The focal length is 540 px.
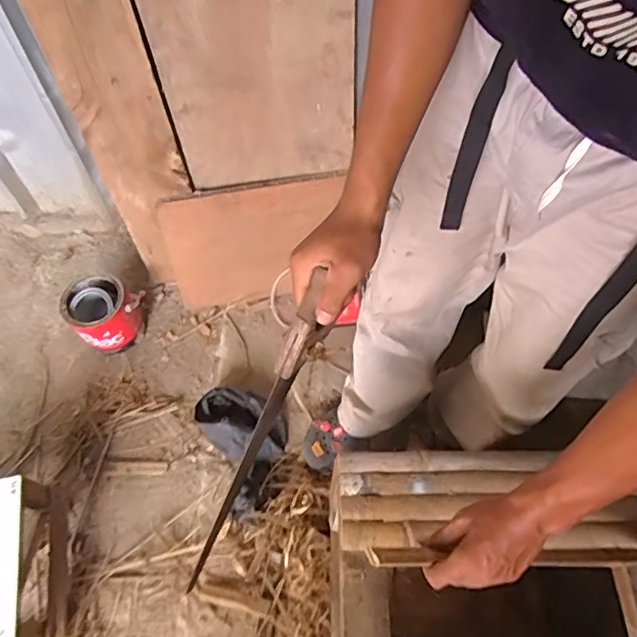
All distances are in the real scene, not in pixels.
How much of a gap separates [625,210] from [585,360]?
0.21m

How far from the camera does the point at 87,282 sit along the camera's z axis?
1.30 metres

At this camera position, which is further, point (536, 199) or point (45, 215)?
point (45, 215)

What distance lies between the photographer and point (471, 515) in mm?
552

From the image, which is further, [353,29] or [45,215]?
[45,215]

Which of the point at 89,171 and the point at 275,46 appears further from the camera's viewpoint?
the point at 89,171

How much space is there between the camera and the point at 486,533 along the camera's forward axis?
52.9 cm

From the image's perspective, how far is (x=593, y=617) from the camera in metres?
1.02

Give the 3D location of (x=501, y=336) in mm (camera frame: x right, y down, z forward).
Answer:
(256, 26, 752)

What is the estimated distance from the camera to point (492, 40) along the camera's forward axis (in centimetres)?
48.4

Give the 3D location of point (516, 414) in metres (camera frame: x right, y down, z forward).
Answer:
(0.277, 0.135, 0.750)

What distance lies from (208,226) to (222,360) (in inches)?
12.96

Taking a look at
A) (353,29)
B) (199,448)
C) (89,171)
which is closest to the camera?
(353,29)

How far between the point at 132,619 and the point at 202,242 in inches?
32.01

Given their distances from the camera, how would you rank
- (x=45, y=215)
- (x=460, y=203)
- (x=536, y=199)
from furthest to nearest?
(x=45, y=215) → (x=460, y=203) → (x=536, y=199)

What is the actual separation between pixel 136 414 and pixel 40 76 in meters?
0.82

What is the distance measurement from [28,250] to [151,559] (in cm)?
94.7

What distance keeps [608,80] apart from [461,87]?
26.1cm

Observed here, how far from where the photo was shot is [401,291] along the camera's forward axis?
809mm

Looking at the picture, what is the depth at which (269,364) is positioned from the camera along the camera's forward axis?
1.29 meters

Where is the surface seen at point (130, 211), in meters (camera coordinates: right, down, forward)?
(-0.431, -0.246, 1.232)

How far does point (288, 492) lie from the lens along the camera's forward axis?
3.626 ft

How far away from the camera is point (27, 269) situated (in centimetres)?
150.3
